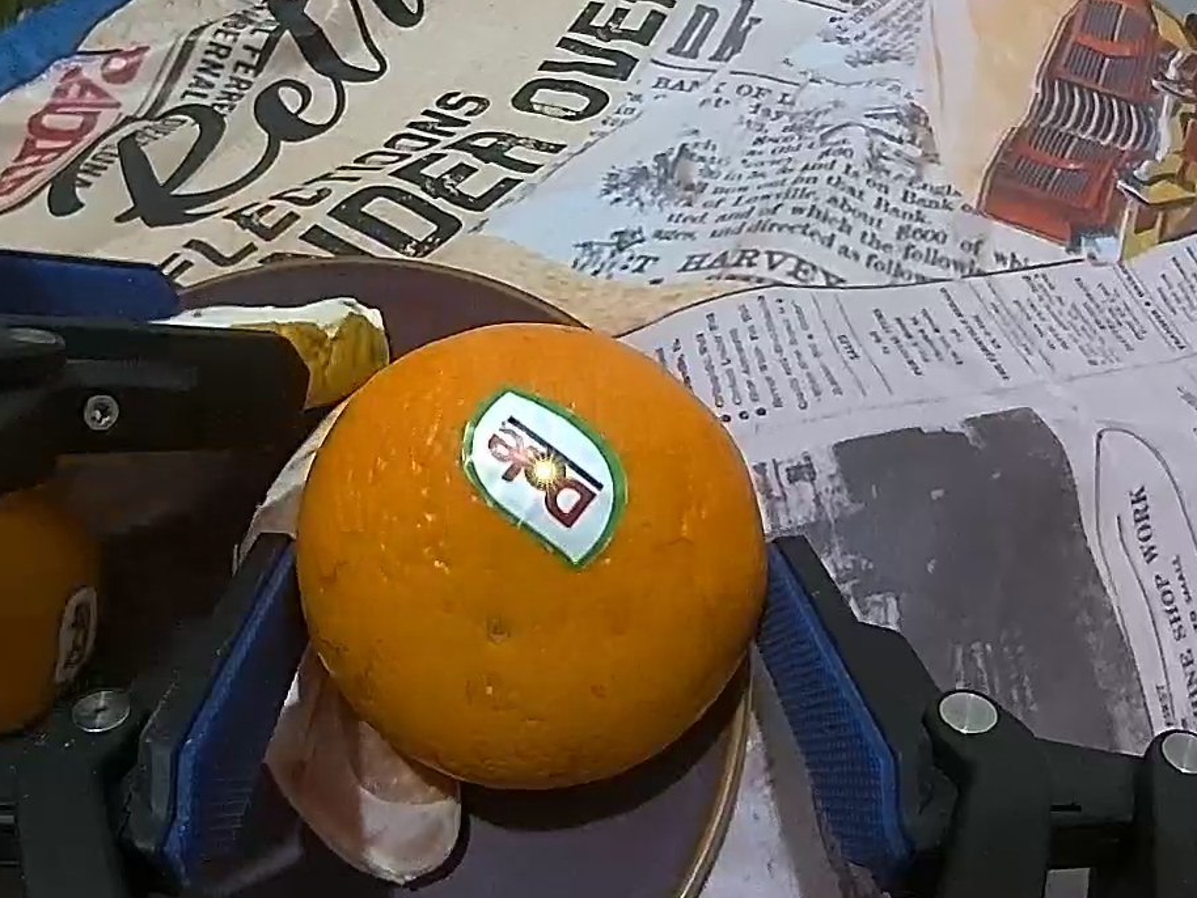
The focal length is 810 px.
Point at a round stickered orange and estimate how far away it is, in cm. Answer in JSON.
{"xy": [529, 551], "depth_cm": 8.8}
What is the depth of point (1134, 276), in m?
0.197
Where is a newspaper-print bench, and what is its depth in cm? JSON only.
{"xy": [1138, 482], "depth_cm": 14.4}
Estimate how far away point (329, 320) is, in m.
0.150
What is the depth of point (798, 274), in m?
0.204
